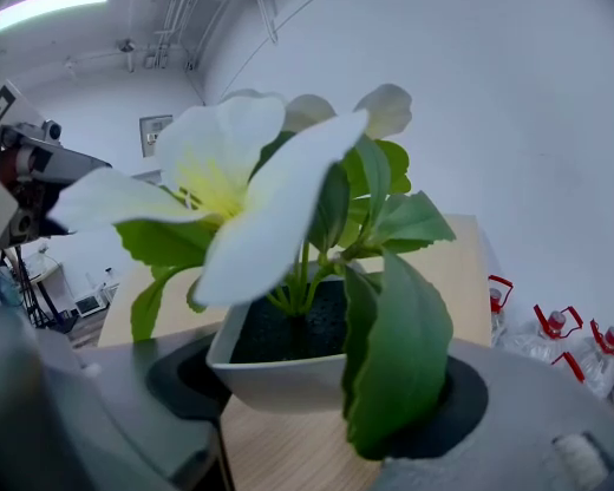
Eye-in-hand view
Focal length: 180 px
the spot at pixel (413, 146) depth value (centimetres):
60
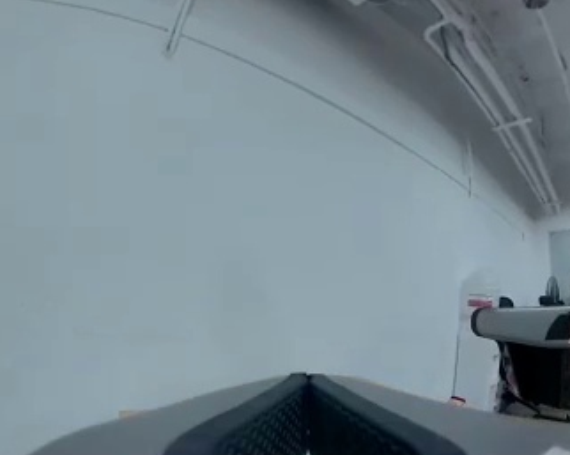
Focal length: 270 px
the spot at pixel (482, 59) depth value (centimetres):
139
